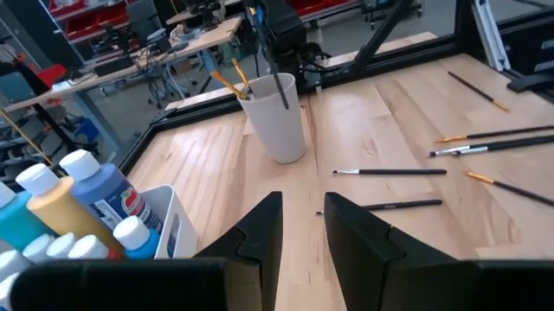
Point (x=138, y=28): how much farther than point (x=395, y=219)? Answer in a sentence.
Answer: The offset in depth of point (x=138, y=28) relative to point (x=395, y=219) is 2.783 m.
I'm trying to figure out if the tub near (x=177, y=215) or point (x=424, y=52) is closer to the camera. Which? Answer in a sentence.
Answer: In the depth comparison of the tub near (x=177, y=215) and point (x=424, y=52), the closer one is the tub near (x=177, y=215).
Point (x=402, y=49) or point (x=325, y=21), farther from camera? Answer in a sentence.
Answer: Measured from the camera, the farther of point (x=402, y=49) and point (x=325, y=21) is point (x=325, y=21).
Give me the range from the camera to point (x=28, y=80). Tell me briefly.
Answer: The range from the camera to point (x=28, y=80) is 1.979 m.
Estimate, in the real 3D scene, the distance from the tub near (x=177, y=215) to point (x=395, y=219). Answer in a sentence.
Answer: Point (x=395, y=219) lies at a distance from the tub near (x=177, y=215) of about 0.246 m.
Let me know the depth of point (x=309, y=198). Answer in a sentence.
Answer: Relative to the camera, point (x=309, y=198) sits at a depth of 0.372 m.
